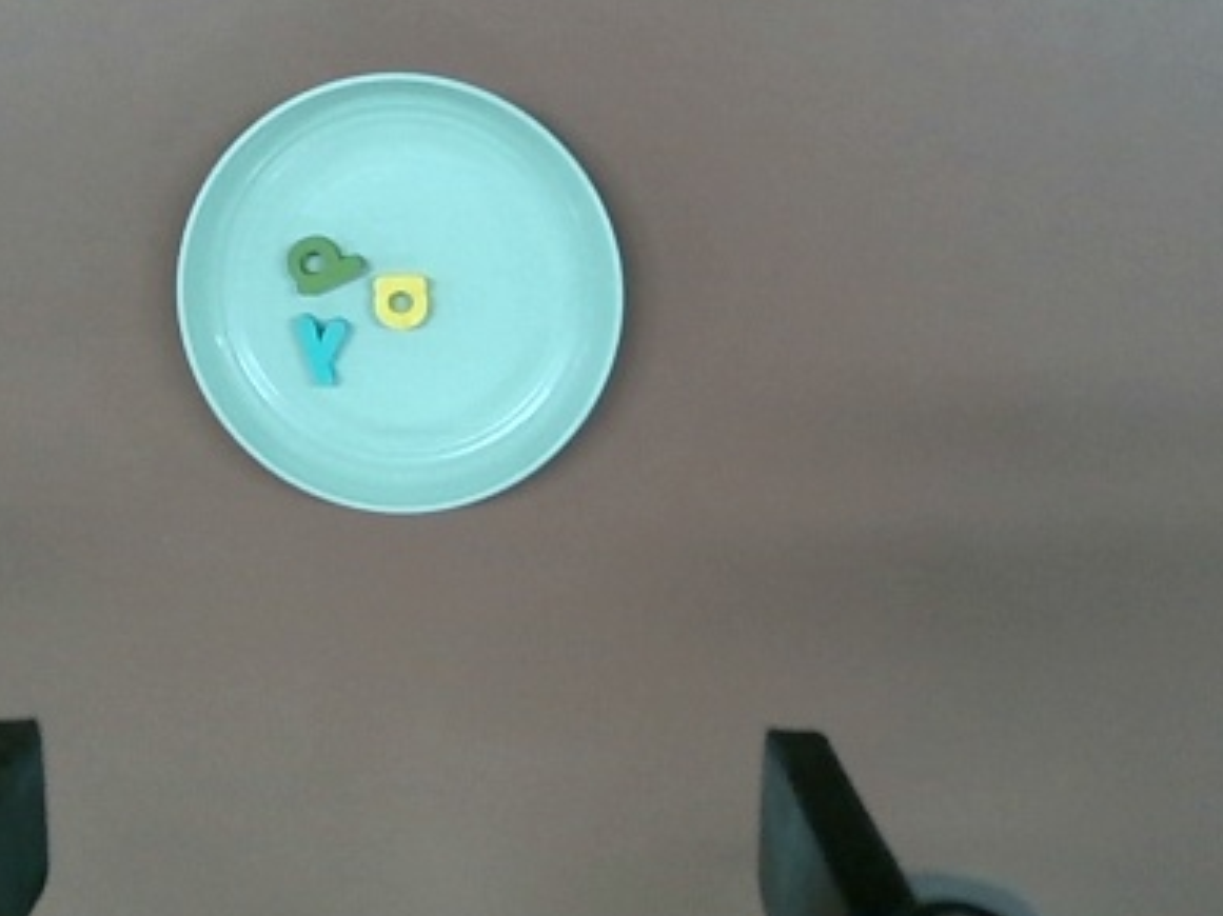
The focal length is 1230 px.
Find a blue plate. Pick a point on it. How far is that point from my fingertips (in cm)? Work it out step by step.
Where the fingertips would meet: at (414, 756), depth ≈ 16.4 cm
Blue plate: at (434, 181), depth ≈ 55.5 cm
Forward = object depth − fingertip depth = 55.5 − 16.4 = 39.1 cm
Right of the fingertips ≈ -1.6 cm
Down from the fingertips ≈ -11.9 cm
Straight-line distance = √(forward² + right² + down²) = √(39.1² + (-1.6)² + (-11.9)²) = 40.9 cm
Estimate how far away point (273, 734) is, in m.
0.61
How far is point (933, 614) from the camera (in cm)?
59.3
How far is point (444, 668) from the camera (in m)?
0.60
